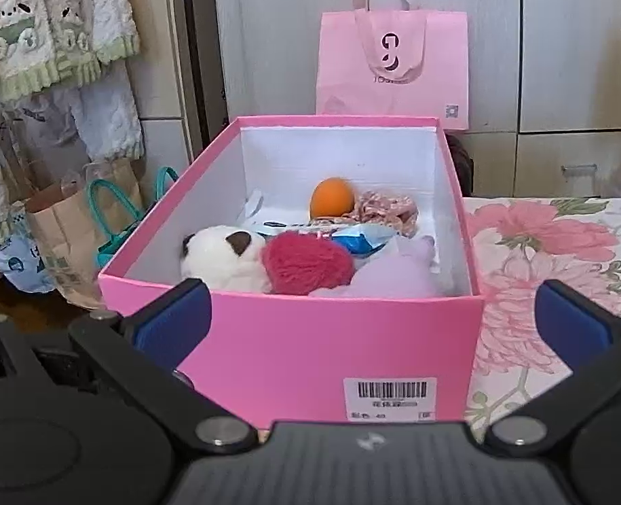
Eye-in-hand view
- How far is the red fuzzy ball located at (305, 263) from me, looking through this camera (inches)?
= 13.6
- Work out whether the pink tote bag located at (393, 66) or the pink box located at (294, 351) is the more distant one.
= pink tote bag
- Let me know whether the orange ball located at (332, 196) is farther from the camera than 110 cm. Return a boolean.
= False
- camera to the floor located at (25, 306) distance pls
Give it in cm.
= 144.6
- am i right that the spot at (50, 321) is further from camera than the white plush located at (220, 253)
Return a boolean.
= True
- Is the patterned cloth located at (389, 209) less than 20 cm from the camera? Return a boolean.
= False
